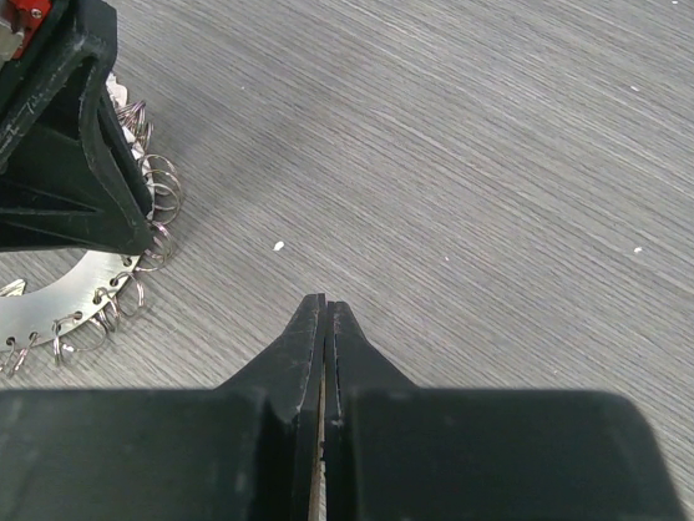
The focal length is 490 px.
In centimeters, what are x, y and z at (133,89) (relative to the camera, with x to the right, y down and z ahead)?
(-12.1, -9.7, 27.1)

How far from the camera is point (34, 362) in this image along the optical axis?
0.748ft

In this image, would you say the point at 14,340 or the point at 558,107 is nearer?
the point at 14,340

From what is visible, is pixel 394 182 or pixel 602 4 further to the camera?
pixel 602 4

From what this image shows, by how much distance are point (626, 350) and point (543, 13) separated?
190 mm

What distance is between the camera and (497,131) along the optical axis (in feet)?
0.838

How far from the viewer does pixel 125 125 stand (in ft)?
0.865

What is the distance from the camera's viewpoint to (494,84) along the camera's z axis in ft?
0.865

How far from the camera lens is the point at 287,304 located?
232 millimetres

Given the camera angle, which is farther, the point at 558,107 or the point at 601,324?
the point at 558,107

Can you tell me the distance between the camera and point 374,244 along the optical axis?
0.786ft

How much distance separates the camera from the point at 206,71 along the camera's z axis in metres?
0.272

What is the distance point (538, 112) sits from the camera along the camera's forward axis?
10.15 inches

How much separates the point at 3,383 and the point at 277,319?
13.4cm

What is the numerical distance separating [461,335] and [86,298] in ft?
0.595

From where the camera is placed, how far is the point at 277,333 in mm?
229

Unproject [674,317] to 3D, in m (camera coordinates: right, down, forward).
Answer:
(0.149, 0.026, 0.225)

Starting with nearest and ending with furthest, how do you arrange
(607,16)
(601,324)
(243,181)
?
(601,324) < (243,181) < (607,16)

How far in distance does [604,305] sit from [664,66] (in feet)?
0.461

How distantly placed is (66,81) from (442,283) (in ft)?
0.560

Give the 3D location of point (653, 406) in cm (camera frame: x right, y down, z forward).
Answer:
(13.3, 6.3, 21.4)

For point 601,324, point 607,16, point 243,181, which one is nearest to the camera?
point 601,324

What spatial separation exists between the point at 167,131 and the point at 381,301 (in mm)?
148
